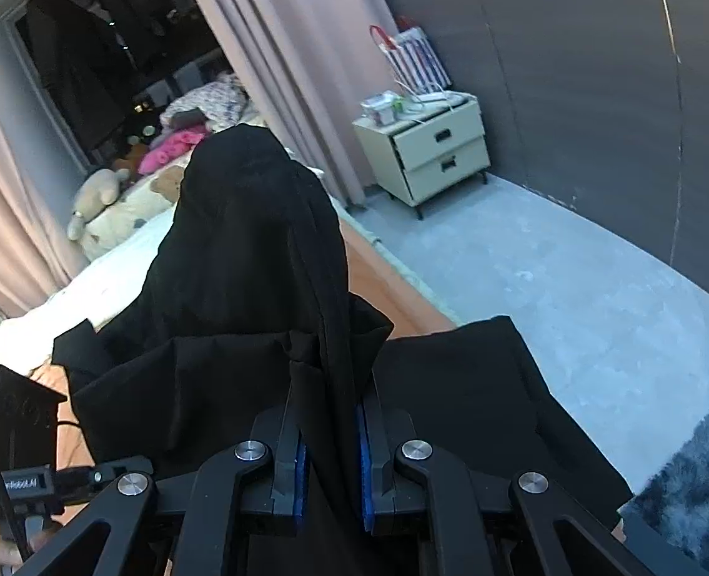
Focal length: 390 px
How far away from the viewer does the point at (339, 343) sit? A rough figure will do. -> 0.1 meters
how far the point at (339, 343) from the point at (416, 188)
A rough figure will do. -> 1.4 meters
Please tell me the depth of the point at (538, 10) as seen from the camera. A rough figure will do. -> 0.9 meters
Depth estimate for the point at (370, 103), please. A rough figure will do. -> 1.5 meters
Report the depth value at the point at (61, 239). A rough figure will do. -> 1.5 meters
